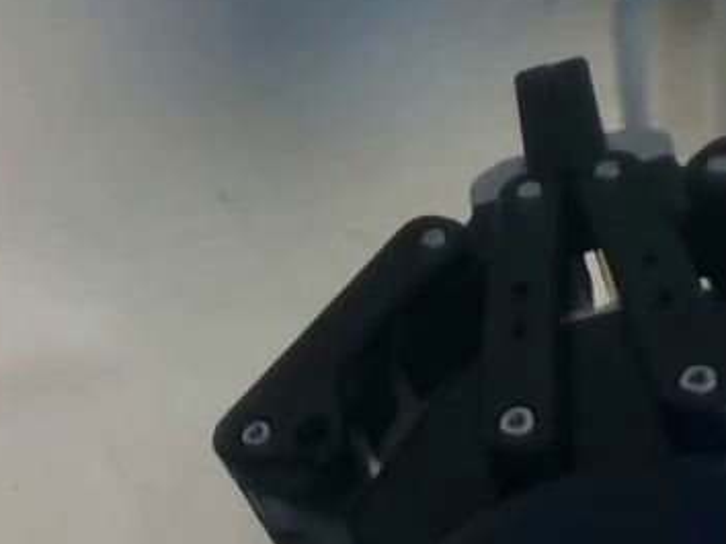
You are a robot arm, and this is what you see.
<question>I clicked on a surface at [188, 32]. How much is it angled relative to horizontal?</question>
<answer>0 deg.</answer>
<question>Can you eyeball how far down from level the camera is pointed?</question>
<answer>45 deg.</answer>
